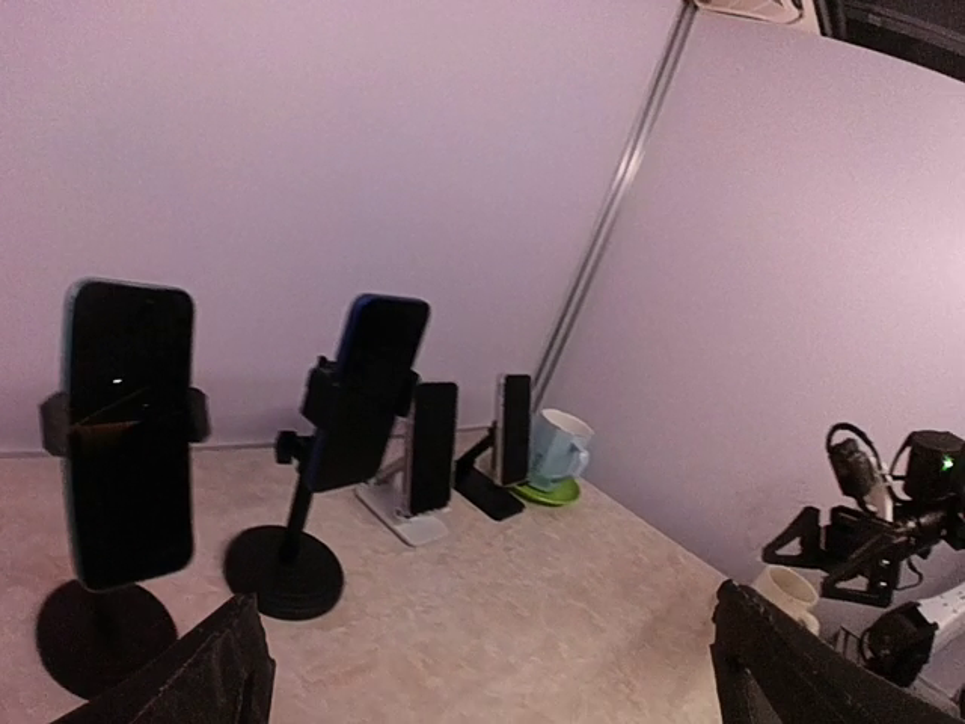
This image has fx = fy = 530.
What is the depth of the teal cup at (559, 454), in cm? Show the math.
Physical size ≈ 12.0 cm
Opposite edges: (554, 489), (565, 413)
Apparent size = sqrt((565 - 554)^2 + (489 - 413)^2) = 77 px
Depth = focal length * physical size / apparent size = 530 * 12.0 / 77 = 82.6 cm
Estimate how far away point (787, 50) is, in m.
0.741
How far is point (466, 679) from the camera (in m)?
0.405
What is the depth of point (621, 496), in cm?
95.7
